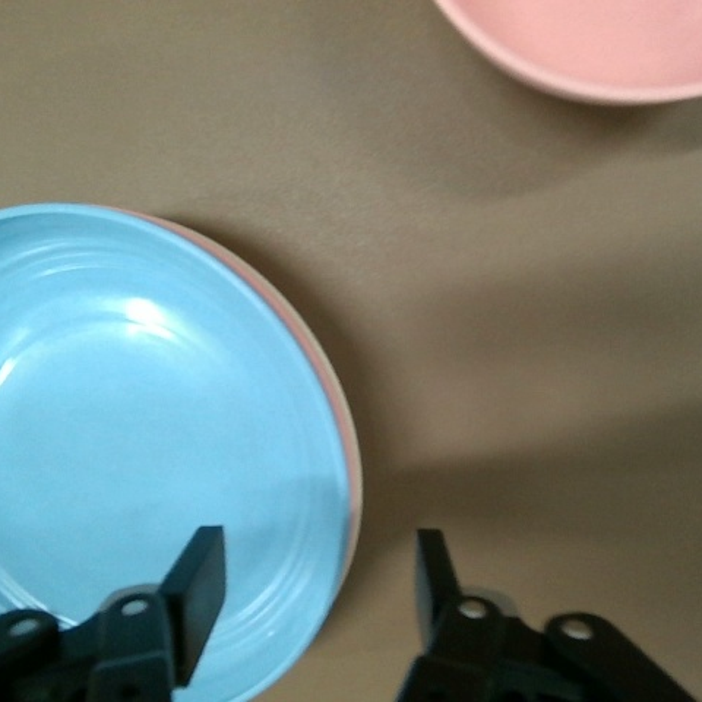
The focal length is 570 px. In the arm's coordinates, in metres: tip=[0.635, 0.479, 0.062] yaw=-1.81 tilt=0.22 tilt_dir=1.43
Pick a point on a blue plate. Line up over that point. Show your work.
Blue plate: pixel (108, 391)
Going straight down, the gripper lands at: (346, 517)
Error right in the image: about -0.103 m
Error up in the image: about 0.036 m
Image right, in the arm's axes = (cos(yaw), sin(yaw)) = (cos(-1.81), sin(-1.81)) = (-0.237, -0.972)
Image up, in the arm's axes = (-sin(yaw), cos(yaw)) = (0.972, -0.237)
Move = error right * image right + error up * image up = -0.103 * (-0.237, -0.972) + 0.036 * (0.972, -0.237) = (0.059, 0.092) m
Goal = tip + move = (0.635, 0.479) + (0.059, 0.092) = (0.694, 0.571) m
Distance to move = sqrt(0.059^2 + 0.092^2) = 0.109 m
Already lined up (within 0.02 m)? 0.109 >= 0.02, so no
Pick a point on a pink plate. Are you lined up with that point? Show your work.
Pink plate: pixel (622, 51)
Going straight down, the gripper lands at: (346, 517)
Error right in the image: about 0.084 m
Error up in the image: about 0.148 m
Image right, in the arm's axes = (cos(yaw), sin(yaw)) = (cos(-1.81), sin(-1.81)) = (-0.237, -0.972)
Image up, in the arm's axes = (-sin(yaw), cos(yaw)) = (0.972, -0.237)
Move = error right * image right + error up * image up = 0.084 * (-0.237, -0.972) + 0.148 * (0.972, -0.237) = (0.124, -0.117) m
Goal = tip + move = (0.635, 0.479) + (0.124, -0.117) = (0.759, 0.362) m
Distance to move = sqrt(0.124^2 + (-0.117)^2) = 0.170 m
Lined up (within 0.02 m)? 0.170 >= 0.02, so no
